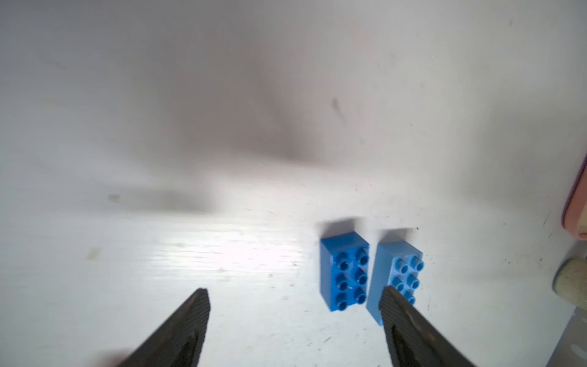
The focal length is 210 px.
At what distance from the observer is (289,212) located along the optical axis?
14.4 cm

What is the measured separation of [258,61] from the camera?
11.5 centimetres

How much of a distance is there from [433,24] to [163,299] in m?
0.250

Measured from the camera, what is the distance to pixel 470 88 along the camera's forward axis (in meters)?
0.165

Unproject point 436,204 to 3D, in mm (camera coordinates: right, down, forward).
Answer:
(129, 21, 184)

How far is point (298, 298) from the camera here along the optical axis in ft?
0.540

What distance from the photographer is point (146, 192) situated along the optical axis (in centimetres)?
11.4

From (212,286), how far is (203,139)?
92 millimetres

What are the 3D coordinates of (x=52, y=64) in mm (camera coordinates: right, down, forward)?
(-106, -48, 91)

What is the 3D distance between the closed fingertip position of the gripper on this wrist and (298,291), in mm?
75

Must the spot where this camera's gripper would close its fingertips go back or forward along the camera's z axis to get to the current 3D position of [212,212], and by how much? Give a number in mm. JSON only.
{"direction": "forward", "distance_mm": 33}

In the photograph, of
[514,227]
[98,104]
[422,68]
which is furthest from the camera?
[514,227]

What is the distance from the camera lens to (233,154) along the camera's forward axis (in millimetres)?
123

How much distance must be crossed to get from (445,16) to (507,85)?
0.296ft

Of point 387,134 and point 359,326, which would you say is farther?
point 359,326

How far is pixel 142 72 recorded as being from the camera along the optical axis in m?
0.101

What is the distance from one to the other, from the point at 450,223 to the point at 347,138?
0.465 ft

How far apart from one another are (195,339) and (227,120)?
0.099 meters

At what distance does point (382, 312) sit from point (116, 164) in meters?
0.148

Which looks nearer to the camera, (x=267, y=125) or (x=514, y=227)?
(x=267, y=125)

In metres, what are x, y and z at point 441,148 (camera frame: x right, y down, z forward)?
(0.123, -0.024, 0.170)

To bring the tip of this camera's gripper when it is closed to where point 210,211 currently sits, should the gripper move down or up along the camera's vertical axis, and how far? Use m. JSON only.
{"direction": "up", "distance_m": 0.032}

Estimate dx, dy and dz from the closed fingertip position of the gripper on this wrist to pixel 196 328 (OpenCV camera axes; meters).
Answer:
(-0.039, 0.006, -0.011)

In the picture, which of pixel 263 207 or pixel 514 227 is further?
pixel 514 227

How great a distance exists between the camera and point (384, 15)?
0.427 ft

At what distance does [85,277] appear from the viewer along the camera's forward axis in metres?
0.115

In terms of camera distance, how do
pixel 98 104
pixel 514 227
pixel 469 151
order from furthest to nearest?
pixel 514 227 > pixel 469 151 > pixel 98 104
